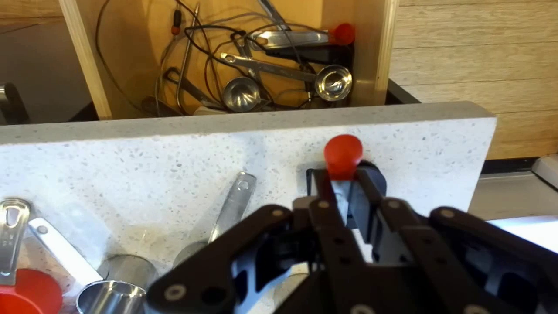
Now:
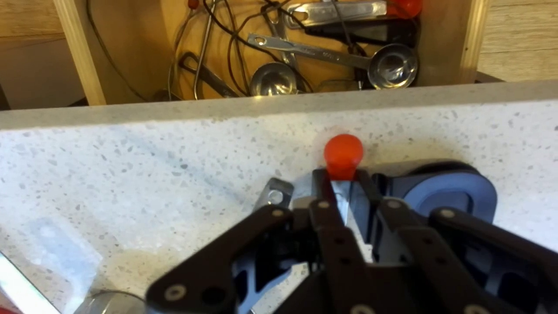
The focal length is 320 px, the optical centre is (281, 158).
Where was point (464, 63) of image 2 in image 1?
[377, 87]
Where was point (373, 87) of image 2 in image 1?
[319, 96]
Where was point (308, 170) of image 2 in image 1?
[265, 166]
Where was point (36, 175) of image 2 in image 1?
[71, 173]
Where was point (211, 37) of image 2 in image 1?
[190, 55]
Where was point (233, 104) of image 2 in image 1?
[212, 121]
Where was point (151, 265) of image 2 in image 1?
[154, 235]
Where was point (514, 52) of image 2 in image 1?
[459, 46]
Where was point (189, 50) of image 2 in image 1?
[172, 66]
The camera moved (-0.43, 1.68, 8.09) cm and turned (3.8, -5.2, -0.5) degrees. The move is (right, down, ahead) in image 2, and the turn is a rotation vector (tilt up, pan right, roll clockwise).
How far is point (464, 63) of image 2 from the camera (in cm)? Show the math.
Match in image 1: (377, 87)
Lens distortion: small
Corrected for the turn = (377, 87) rotated by (-3.8, 5.2, 0.5) degrees = (409, 108)
Shift in x = 409 - 464 = -55 px
Pixels from centre = 409 - 281 = 128 px
Depth = (focal length * move right - pixels from centre * move ahead) / shift = (320 * (-0.43) - 128 * 8.09) / (-55) = (-137.6 - 1035.52) / (-55) = -1173.12 / (-55) = 21.3 cm
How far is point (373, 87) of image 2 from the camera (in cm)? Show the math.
Match in image 1: (319, 96)
Lens distortion: small
Corrected for the turn = (319, 96) rotated by (-3.8, 5.2, 0.5) degrees = (349, 117)
Shift in y = 117 - 87 = 30 px
Pixels from centre = 117 - 158 = -41 px
Depth = (focal length * move down - pixels from centre * move ahead) / shift = (320 * 1.68 - (-41) * 8.09) / 30 = (537.6 - (-331.69)) / 30 = 869.29 / 30 = 29.0 cm
